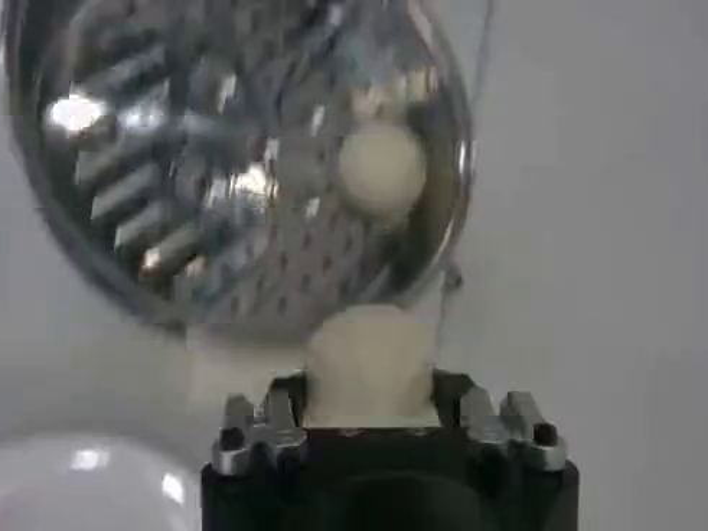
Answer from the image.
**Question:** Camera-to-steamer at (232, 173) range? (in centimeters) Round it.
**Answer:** 34 centimetres.

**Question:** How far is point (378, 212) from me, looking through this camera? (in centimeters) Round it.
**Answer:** 38 centimetres.

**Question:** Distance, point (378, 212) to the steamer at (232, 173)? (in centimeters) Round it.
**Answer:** 12 centimetres.

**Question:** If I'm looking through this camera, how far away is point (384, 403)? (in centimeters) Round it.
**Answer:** 17 centimetres.

